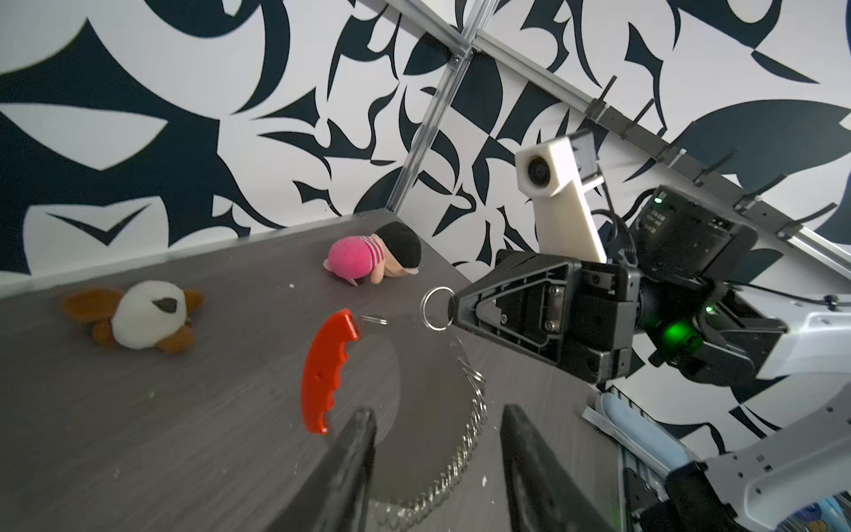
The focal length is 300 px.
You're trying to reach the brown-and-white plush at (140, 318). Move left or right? left
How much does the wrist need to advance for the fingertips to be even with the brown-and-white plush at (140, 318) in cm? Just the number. 19.2
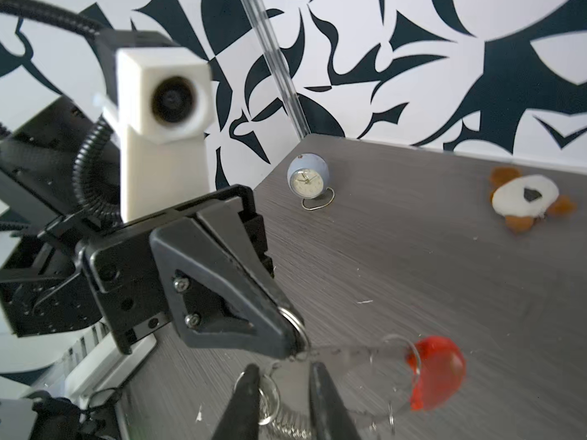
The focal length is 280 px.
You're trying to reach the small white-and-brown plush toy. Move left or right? right
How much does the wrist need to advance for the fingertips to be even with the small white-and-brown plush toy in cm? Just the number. 29.1
